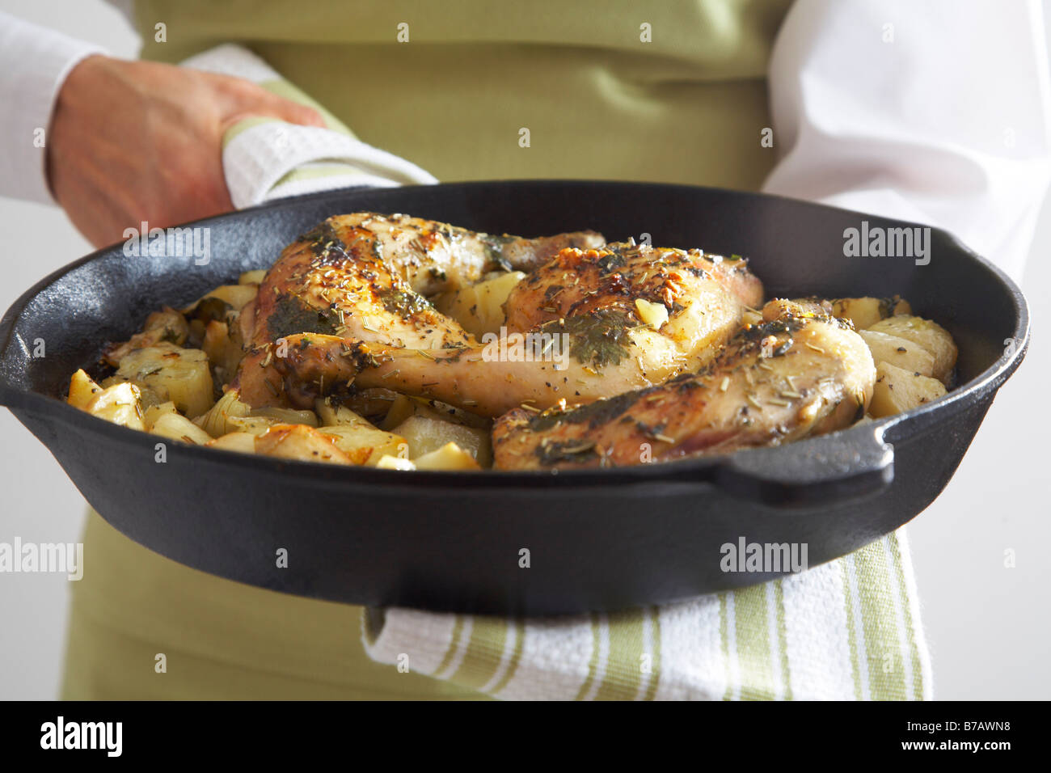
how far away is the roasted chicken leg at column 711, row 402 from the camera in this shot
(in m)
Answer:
0.427 meters
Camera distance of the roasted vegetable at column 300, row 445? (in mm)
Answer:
433 millimeters
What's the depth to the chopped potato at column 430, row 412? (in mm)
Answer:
491 millimeters
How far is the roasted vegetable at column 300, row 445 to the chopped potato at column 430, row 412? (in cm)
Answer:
6.8 centimeters
